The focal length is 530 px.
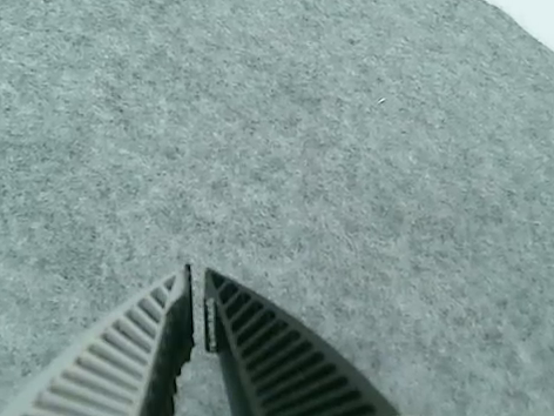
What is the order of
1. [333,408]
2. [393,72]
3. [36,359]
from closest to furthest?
[333,408]
[36,359]
[393,72]

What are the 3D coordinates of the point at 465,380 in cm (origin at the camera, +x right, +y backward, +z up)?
(7.3, -21.4, -6.7)

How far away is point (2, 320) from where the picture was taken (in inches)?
6.47

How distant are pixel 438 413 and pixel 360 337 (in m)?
0.04

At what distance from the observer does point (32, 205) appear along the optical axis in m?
0.18

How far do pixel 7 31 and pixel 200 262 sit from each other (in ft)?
0.37

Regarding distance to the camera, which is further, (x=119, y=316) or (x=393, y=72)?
(x=393, y=72)

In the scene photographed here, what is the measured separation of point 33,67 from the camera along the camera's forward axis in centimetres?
19.4

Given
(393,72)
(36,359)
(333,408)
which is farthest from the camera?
(393,72)

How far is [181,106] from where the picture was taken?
0.21 m

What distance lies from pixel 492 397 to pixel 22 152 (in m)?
0.20

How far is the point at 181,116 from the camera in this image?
8.22 inches

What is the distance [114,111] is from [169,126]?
0.02 m

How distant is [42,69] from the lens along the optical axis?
19.5 centimetres

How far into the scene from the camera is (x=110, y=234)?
184 mm

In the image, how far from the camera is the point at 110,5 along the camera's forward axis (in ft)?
0.70

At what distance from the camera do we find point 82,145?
19.1 cm

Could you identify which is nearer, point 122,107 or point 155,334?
point 155,334

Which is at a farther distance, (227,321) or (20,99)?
(20,99)

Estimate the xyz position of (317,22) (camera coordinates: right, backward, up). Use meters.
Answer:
(0.019, -0.247, 0.085)

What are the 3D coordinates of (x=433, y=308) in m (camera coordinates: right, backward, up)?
(0.063, -0.220, -0.040)
